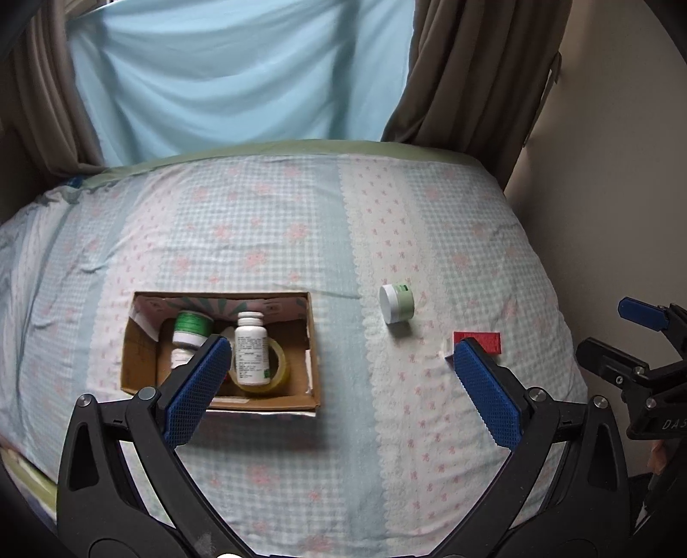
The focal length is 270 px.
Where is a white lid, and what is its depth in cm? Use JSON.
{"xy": [387, 295], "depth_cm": 42.8}
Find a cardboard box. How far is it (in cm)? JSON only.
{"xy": [287, 312], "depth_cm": 42.1}
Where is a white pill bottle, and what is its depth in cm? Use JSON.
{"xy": [251, 344], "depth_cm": 34.2}
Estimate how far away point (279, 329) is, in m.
0.435
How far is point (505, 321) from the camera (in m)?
0.471
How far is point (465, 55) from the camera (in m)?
0.493
